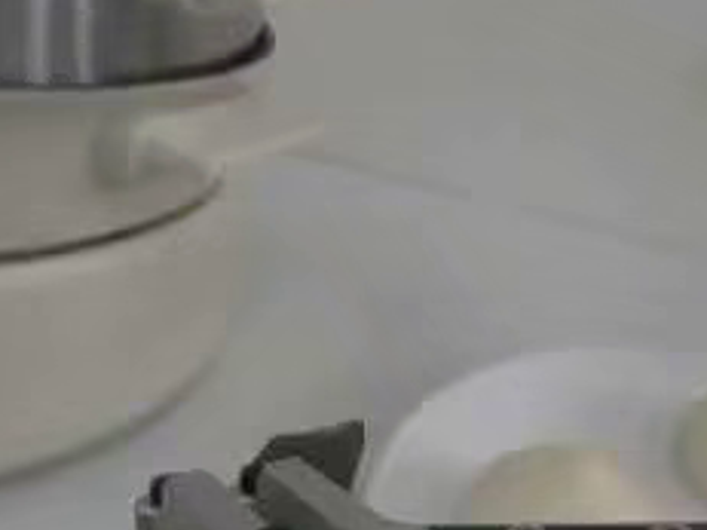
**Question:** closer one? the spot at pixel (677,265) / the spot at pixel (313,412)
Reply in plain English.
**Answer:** I'd say the spot at pixel (313,412).

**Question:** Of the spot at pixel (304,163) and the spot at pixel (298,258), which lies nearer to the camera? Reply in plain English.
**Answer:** The spot at pixel (298,258), by the look of it.

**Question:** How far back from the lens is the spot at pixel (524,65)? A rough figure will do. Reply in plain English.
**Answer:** It's 27 inches away.

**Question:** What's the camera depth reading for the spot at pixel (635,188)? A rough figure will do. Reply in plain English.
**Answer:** Somewhere near 27 inches.

